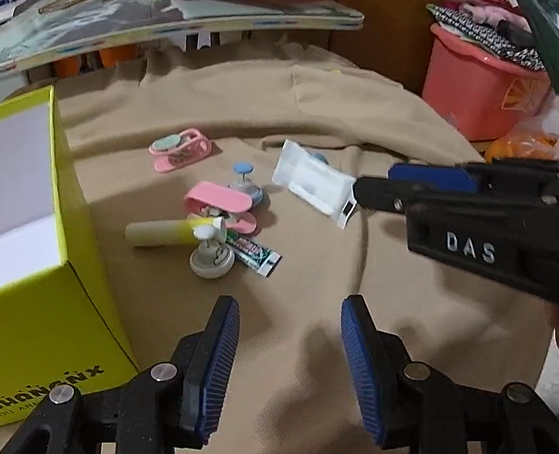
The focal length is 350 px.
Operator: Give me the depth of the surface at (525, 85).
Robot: Depth: 57.0 cm.
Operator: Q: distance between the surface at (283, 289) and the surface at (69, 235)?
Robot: My estimate is 12.6 cm.
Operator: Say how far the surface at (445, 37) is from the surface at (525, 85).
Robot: It's about 20.9 cm.
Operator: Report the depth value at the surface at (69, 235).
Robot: 10.4 cm from the camera.
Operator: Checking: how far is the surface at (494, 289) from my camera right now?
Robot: Depth: 20.6 cm.
